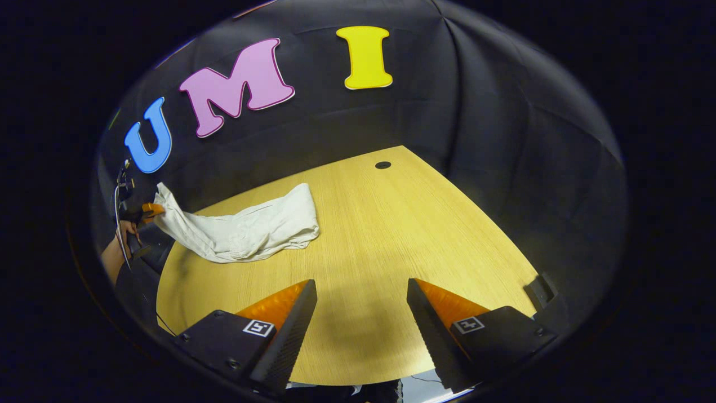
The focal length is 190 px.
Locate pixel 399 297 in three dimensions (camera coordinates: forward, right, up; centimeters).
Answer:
(25.5, 6.8, -18.0)

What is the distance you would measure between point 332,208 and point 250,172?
41.2 centimetres

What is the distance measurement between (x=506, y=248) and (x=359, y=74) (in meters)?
0.664

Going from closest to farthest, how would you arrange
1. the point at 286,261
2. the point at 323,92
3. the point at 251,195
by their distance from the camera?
the point at 286,261, the point at 323,92, the point at 251,195

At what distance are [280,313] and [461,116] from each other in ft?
2.557

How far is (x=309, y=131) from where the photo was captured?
0.570 meters

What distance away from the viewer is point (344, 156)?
27.49 inches

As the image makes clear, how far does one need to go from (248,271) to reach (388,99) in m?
0.737

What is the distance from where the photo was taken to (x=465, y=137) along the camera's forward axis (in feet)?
1.868

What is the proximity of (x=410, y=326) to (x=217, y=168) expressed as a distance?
2.671 ft

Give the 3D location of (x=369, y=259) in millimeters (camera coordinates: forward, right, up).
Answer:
(333, 22, -128)

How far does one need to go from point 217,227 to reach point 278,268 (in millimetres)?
365

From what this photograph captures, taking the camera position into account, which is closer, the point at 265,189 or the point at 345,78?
the point at 345,78

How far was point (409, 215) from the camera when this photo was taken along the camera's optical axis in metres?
0.404

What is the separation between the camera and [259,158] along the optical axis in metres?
0.591

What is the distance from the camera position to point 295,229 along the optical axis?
0.389 metres

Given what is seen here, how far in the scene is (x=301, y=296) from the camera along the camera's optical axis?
111mm

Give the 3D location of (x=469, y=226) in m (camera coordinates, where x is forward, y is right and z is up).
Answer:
(0.328, 0.238, -0.060)

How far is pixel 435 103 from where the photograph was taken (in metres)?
0.547

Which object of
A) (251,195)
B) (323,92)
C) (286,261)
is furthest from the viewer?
(251,195)

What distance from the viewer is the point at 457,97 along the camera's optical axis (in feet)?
1.655

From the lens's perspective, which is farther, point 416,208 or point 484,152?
point 484,152
